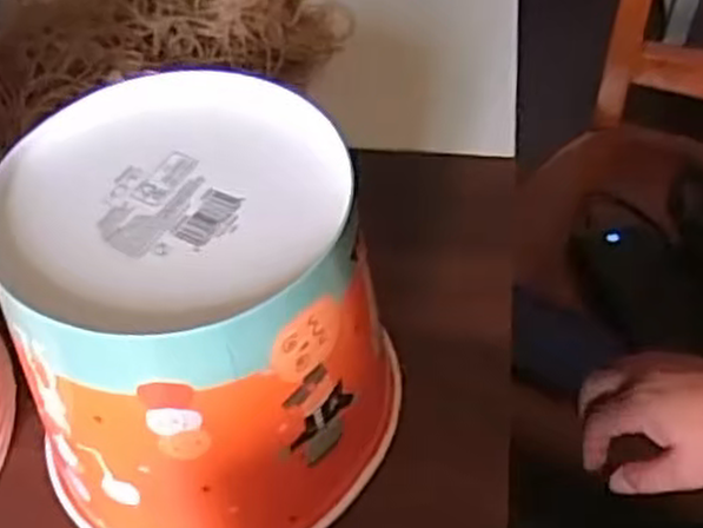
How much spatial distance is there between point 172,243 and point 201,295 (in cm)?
2.9

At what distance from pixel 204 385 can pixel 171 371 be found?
0.013m

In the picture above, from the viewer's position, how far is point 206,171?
0.332 m

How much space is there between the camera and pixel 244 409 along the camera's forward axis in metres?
0.304

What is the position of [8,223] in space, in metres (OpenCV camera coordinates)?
(-0.119, -0.014, 0.309)

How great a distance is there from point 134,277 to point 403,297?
178 mm

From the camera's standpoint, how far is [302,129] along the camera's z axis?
0.335 metres

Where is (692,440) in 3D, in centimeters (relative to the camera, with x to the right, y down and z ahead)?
(19.7, 10.2, 52.9)

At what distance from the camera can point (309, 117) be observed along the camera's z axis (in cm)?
33.6

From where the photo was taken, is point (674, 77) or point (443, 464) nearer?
point (443, 464)

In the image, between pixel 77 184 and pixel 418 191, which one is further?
pixel 418 191

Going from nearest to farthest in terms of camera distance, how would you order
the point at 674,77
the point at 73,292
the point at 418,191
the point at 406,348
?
the point at 73,292 → the point at 406,348 → the point at 418,191 → the point at 674,77

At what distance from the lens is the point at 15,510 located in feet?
1.269

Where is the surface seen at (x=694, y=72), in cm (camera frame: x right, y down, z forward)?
(34.7, -19.4, 93.2)

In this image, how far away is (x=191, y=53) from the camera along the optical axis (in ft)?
1.787

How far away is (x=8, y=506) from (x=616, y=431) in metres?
0.357

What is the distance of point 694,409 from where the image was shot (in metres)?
0.525

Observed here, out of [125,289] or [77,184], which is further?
[77,184]

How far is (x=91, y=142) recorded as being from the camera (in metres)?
0.340

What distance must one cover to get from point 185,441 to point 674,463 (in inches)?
13.52

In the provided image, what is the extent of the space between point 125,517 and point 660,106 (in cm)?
78.5

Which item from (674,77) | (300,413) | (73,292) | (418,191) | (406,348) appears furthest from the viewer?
(674,77)

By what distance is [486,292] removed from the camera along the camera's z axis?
452 mm
